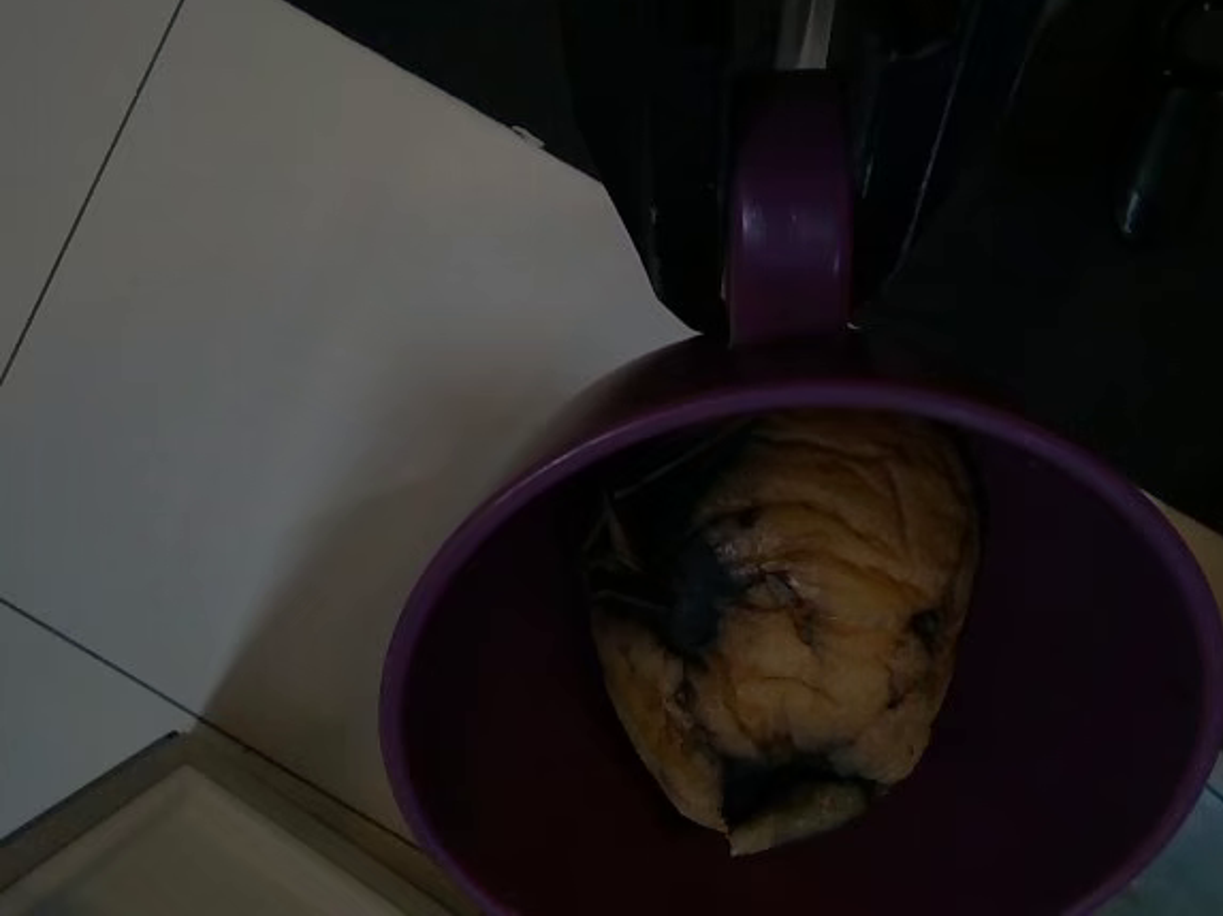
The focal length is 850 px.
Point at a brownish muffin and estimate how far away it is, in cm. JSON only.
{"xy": [784, 618], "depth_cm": 11.2}
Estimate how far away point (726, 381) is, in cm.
7.5
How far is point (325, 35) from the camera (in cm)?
61.1
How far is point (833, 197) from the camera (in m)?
0.077
